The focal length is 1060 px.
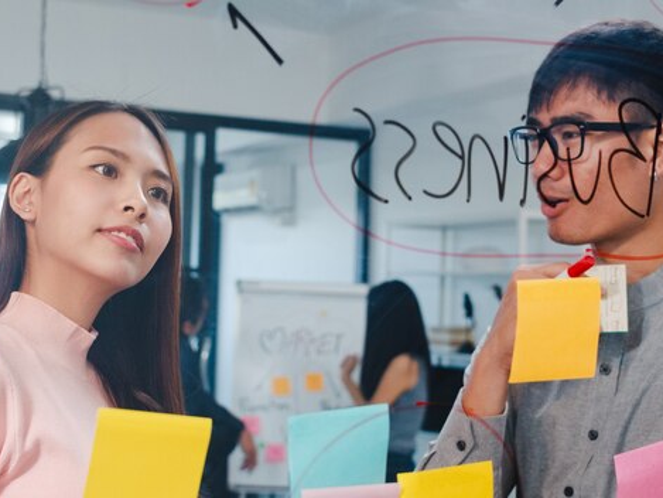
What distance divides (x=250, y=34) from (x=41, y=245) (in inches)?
12.5

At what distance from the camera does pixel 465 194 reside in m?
1.27

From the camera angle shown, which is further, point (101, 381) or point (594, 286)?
point (594, 286)

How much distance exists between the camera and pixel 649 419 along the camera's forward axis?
127 centimetres

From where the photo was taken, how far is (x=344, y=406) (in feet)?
3.82

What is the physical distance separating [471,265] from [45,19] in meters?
0.58

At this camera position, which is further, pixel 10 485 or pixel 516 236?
pixel 516 236

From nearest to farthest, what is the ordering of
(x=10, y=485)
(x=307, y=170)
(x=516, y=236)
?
(x=10, y=485), (x=307, y=170), (x=516, y=236)

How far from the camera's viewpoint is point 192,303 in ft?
3.37

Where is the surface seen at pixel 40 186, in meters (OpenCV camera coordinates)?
(-0.26, -0.06, 0.92)

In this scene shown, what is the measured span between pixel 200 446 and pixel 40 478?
17cm

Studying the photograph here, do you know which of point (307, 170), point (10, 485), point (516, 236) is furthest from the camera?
point (516, 236)

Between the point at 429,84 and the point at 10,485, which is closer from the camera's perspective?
the point at 10,485

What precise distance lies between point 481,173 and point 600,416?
1.06 ft

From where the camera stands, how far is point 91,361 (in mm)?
957

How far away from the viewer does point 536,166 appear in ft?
4.26

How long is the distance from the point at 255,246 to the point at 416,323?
0.81 ft

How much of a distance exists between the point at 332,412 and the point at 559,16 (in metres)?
0.57

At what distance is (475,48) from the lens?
1277 millimetres

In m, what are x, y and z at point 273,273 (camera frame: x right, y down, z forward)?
(-0.06, 0.02, 1.06)

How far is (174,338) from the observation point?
1010 mm

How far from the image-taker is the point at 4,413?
0.88 m

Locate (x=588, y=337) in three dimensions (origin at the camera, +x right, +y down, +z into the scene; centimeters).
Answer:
(30, 10, 125)
